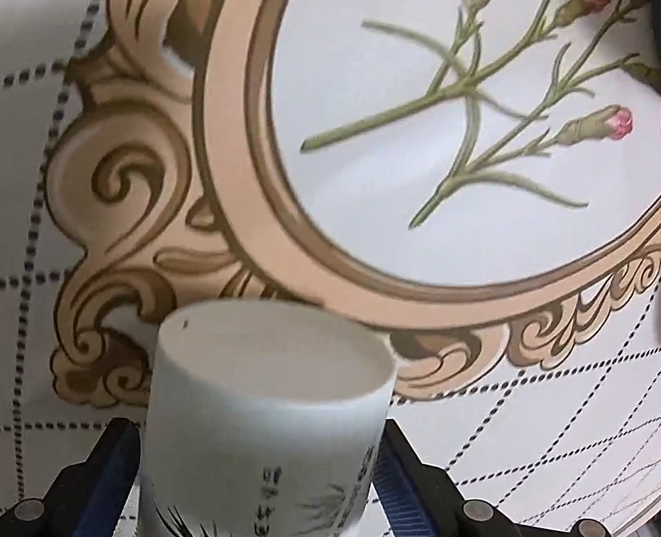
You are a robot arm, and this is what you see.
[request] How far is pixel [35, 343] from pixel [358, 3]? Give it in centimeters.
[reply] 12.7
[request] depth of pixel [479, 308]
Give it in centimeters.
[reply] 12.8
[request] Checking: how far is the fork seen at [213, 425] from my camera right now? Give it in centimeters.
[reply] no fork in this image
